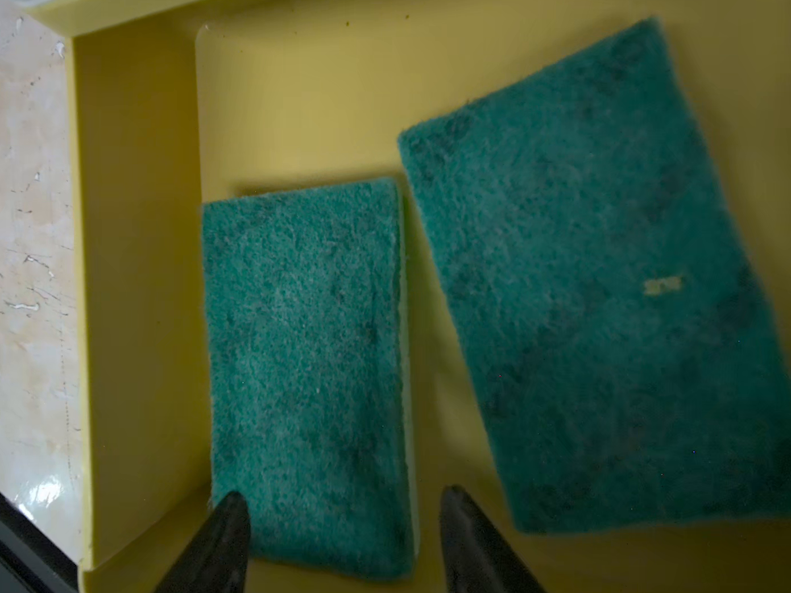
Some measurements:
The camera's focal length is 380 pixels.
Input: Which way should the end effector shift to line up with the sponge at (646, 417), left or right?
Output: It's right for the sponge at (646, 417).
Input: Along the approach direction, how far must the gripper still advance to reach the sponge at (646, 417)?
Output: 0.9 cm from the fingertips.
